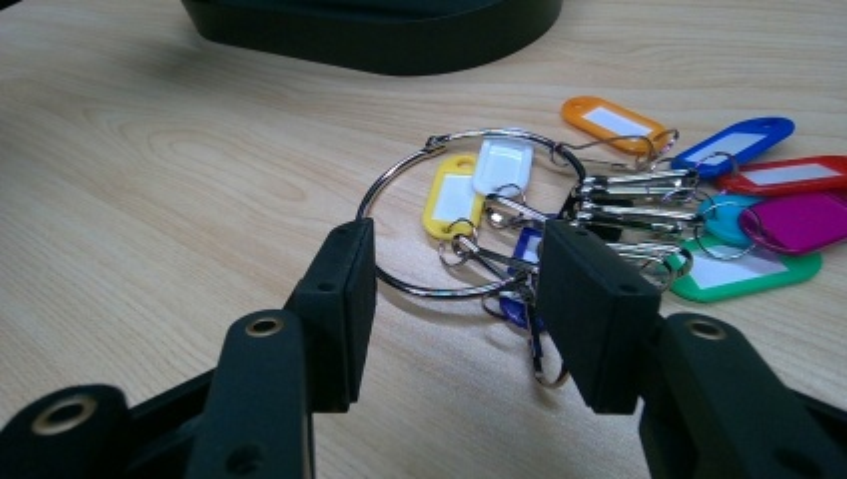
the yellow tag @ 454,202 depth (from camera) (cm): 16.9
width (the yellow tag @ 454,202) (cm): 2.0
